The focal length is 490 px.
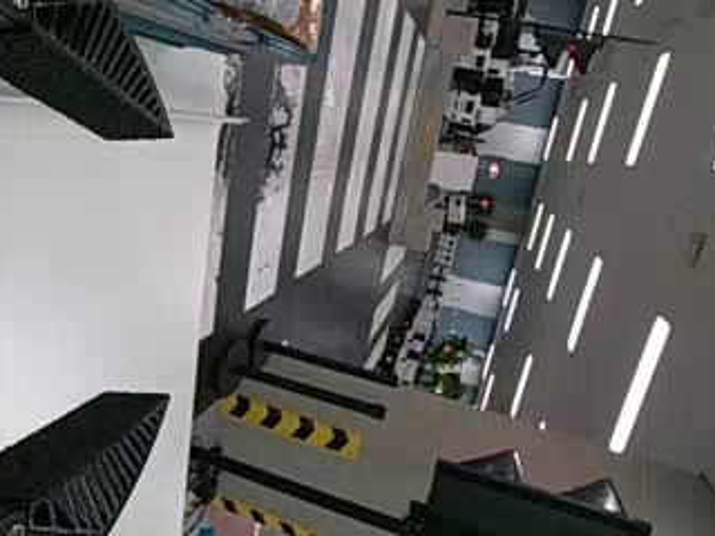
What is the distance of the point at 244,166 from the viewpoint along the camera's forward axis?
228.4 centimetres

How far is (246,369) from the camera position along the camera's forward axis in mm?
2601

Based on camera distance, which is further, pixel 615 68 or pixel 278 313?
pixel 615 68

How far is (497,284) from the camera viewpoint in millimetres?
14564

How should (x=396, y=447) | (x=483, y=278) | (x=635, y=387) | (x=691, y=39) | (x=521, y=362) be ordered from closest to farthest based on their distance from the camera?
(x=396, y=447) → (x=635, y=387) → (x=691, y=39) → (x=521, y=362) → (x=483, y=278)

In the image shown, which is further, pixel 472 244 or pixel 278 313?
pixel 472 244

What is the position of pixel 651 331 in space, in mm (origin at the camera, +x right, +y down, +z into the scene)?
(2419, 526, 4038)

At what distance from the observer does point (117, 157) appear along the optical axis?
46.4 centimetres

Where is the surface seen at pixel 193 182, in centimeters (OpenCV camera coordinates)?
(-20.5, -10.7, 59.7)

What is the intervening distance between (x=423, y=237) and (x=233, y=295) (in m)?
4.669

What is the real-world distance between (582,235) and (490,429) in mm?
5305

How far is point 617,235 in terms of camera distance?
5589 millimetres

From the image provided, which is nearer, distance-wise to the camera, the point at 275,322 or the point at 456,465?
the point at 456,465

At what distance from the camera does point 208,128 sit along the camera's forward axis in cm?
60.2

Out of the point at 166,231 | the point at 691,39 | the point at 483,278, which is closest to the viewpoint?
the point at 166,231

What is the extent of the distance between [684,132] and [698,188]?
865mm

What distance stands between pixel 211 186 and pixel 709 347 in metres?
3.527

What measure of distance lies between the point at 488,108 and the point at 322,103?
276.12 inches

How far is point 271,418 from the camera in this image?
2612 millimetres

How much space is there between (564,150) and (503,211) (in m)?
3.422

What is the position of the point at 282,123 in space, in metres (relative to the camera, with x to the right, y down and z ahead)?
(-0.399, -0.768, 2.564)

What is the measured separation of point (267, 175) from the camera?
2.537 m

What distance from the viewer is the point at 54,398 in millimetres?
458
